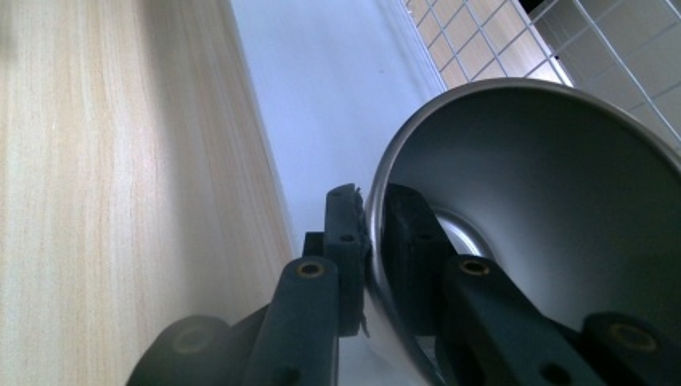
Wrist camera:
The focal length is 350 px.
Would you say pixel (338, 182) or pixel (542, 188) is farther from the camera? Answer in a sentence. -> When pixel (338, 182) and pixel (542, 188) are compared by camera distance, the farther is pixel (338, 182).
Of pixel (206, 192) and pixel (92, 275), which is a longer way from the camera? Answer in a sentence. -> Of pixel (206, 192) and pixel (92, 275), the more remote from the camera is pixel (206, 192).
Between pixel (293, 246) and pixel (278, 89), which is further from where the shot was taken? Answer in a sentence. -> Of pixel (278, 89) and pixel (293, 246), the one sitting further away is pixel (278, 89).
